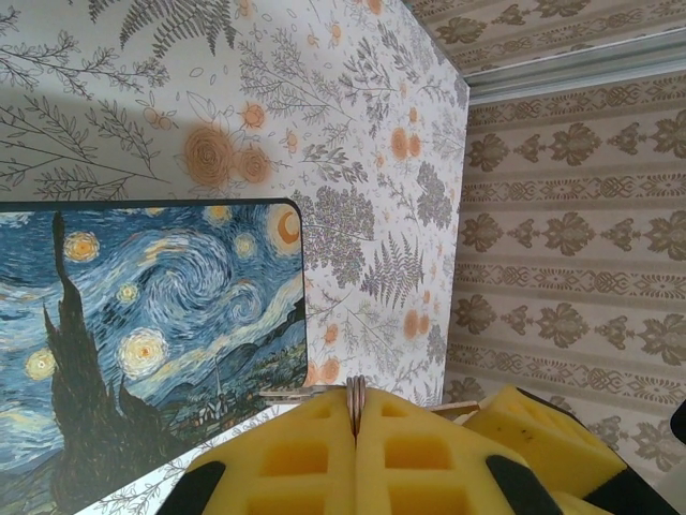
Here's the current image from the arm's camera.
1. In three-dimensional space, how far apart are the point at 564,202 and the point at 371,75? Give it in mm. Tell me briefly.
About 384mm apart.
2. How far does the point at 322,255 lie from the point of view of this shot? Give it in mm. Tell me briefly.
Its depth is about 410mm.
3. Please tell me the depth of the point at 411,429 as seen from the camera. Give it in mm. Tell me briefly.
Roughly 72mm.
